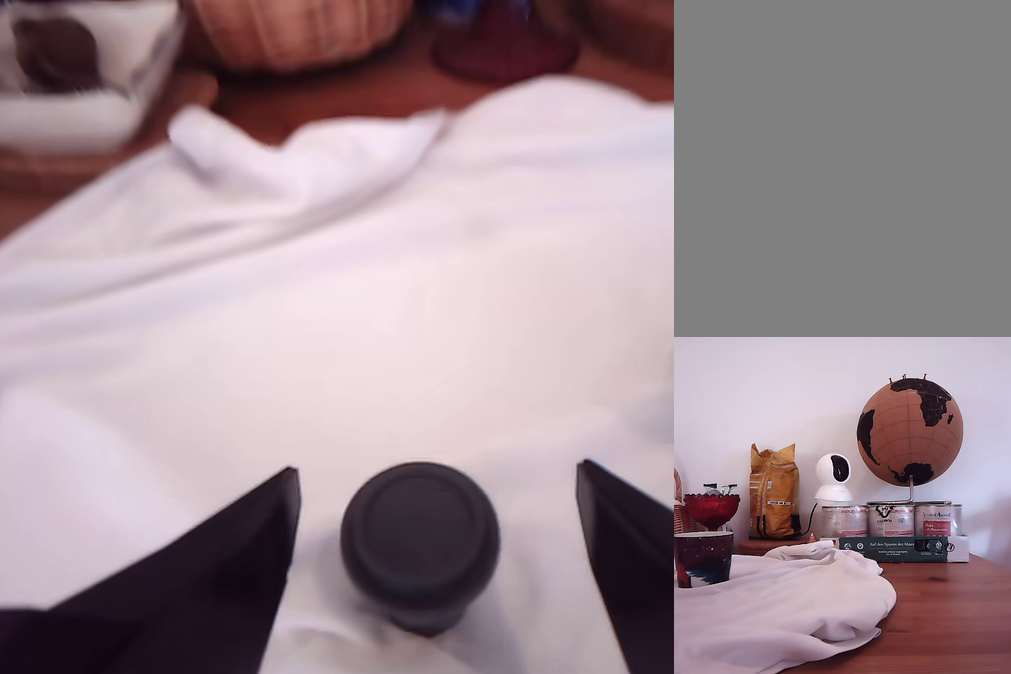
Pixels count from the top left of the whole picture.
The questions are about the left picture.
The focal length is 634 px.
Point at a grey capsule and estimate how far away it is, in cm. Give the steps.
Pixel: (420, 545)
Edges: (366, 484), (478, 596)
Apparent size = √((478 − 366)² + (596 − 484)²) = 158 px
Real size ≈ 3.6 cm
Distance = focal length × real size / apparent size = 634 × 3.6 / 158 = 14.4 cm
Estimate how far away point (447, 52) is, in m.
0.395
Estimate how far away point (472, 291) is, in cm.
24.7
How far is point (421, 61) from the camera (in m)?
0.406
